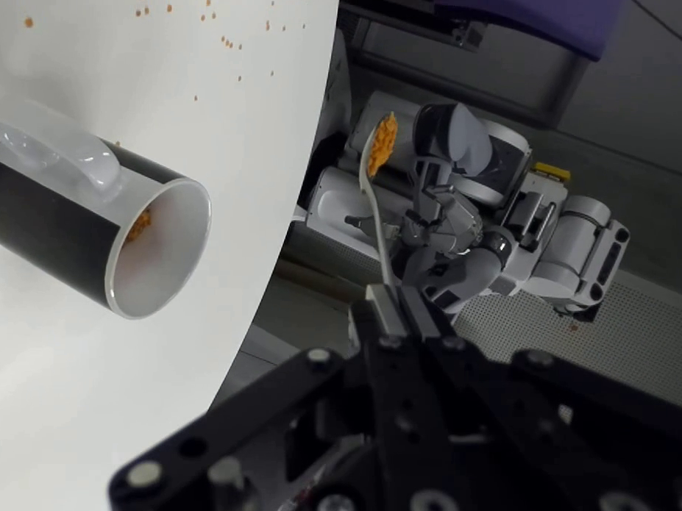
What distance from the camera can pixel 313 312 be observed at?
267.9 cm

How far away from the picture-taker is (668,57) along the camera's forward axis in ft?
7.946

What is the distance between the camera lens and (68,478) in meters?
0.480

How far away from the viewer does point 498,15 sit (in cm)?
139.5

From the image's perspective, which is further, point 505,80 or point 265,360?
point 505,80

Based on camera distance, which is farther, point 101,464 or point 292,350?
point 292,350

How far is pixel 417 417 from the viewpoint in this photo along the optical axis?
0.093m

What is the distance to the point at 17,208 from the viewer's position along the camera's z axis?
0.253 meters

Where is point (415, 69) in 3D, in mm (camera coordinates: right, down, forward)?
(383, -978, 2700)

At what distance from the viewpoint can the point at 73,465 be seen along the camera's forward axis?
1.568ft

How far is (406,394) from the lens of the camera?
0.100m

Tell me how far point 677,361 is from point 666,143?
1.038 m

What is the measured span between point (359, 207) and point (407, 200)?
17.7 centimetres

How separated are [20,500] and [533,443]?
491 mm

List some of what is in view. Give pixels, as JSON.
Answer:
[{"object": "thin metal spoon", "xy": [377, 212]}]

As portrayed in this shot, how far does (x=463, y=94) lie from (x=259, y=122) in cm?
233.9

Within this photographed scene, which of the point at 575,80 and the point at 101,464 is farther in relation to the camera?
the point at 575,80

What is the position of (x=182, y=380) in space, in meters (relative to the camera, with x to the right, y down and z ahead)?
(-0.209, 0.164, 0.643)
